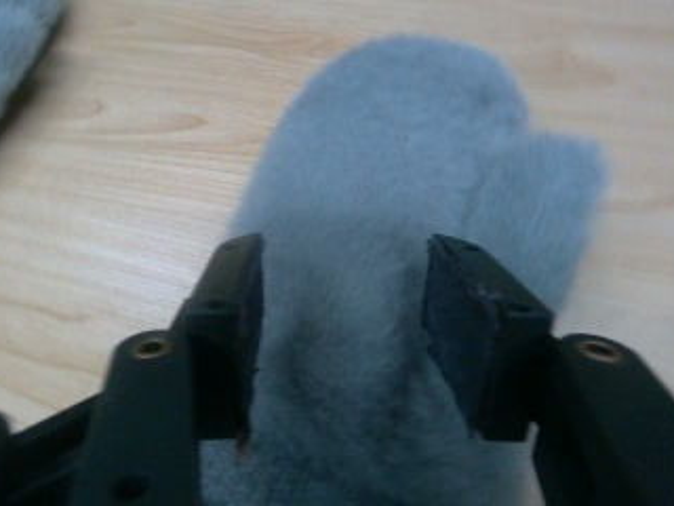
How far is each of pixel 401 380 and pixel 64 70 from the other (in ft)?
0.734

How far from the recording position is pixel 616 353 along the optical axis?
0.067 meters

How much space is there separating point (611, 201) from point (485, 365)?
0.133 m

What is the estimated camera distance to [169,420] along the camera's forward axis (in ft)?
0.169

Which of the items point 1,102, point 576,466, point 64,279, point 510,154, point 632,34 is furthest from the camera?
point 632,34

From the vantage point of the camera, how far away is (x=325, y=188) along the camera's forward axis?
0.412ft

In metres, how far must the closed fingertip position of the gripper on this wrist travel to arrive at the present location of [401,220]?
0.022

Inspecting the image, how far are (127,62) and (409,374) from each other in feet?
0.682

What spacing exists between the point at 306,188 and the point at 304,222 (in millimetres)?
12

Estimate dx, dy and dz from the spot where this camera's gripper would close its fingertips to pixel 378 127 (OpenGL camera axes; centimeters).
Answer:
(1.2, 4.4, -2.5)

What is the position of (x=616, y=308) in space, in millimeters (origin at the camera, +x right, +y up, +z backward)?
(87, -17, -150)

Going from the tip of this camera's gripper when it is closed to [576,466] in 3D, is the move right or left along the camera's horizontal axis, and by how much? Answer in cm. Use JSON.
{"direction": "right", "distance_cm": 2.9}

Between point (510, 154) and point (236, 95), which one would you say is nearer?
point (510, 154)

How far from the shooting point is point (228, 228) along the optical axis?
16.5 centimetres

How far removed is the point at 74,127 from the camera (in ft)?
0.636

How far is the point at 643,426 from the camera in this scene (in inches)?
2.16

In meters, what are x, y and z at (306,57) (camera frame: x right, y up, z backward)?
(-0.015, 0.093, -0.217)

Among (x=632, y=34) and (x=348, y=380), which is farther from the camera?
(x=632, y=34)

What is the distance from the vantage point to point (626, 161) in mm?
181

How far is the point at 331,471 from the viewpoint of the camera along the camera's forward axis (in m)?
0.086

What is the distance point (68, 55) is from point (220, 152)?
0.112 m

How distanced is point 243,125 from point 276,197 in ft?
0.257

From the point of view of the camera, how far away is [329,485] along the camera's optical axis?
3.35 inches

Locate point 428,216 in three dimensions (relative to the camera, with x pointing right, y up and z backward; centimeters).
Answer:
(2.3, 0.9, -11.9)

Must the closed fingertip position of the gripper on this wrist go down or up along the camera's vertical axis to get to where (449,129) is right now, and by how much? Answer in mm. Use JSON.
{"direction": "up", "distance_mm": 43}

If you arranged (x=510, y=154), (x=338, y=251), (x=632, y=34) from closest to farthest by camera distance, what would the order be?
(x=338, y=251), (x=510, y=154), (x=632, y=34)

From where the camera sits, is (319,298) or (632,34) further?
(632,34)
